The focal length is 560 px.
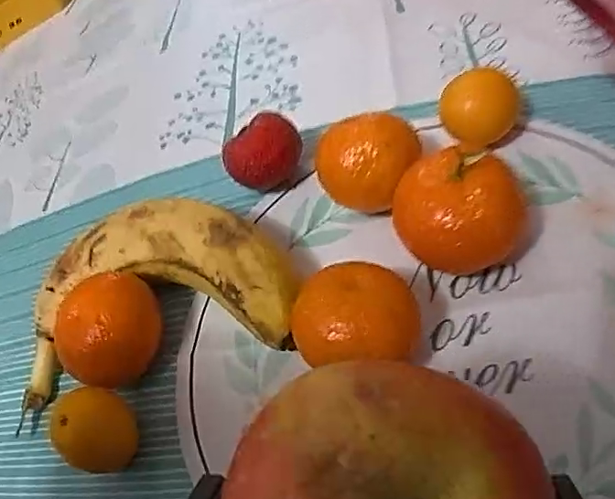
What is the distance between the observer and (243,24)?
35.3 centimetres

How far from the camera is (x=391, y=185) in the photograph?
19.7cm

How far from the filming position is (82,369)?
0.196 meters

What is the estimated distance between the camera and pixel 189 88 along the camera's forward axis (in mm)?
328

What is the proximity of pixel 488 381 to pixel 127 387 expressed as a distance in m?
0.142

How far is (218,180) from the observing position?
10.47 inches

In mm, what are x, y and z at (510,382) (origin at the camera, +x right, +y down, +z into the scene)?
(63, 41, 163)

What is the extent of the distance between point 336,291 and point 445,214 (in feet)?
0.137

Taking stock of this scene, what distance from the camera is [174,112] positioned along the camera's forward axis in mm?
318

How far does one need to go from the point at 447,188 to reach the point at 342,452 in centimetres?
10.9

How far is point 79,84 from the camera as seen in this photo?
1.316 ft

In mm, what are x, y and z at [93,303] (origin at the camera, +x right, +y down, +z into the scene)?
(-81, 18, 199)

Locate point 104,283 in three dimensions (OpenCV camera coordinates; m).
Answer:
(-0.078, 0.011, 0.204)

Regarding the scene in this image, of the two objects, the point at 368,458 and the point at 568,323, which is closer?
the point at 368,458

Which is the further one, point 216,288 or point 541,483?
point 216,288

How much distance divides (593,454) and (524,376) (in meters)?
0.034

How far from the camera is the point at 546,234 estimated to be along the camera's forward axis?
0.188 m

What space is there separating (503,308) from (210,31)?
288 mm

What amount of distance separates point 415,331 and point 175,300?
0.113m

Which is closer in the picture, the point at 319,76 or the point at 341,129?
the point at 341,129

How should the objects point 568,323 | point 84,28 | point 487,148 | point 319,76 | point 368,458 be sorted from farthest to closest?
point 84,28, point 319,76, point 487,148, point 568,323, point 368,458

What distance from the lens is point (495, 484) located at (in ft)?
0.257

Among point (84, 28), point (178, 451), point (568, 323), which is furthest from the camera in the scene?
point (84, 28)
